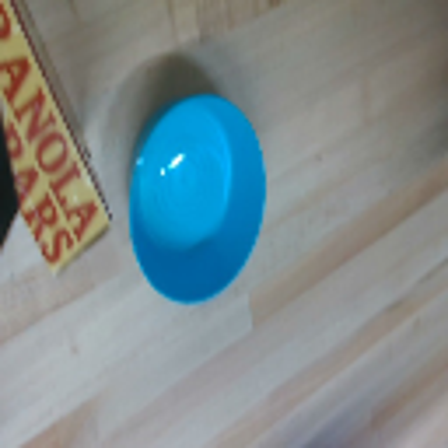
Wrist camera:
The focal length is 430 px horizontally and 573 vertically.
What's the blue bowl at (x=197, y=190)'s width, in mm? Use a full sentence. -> The real-world width of the blue bowl at (x=197, y=190) is close to 112 millimeters.
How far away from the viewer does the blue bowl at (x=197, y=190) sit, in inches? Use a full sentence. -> In this image, the depth of the blue bowl at (x=197, y=190) is roughly 15.0 inches.
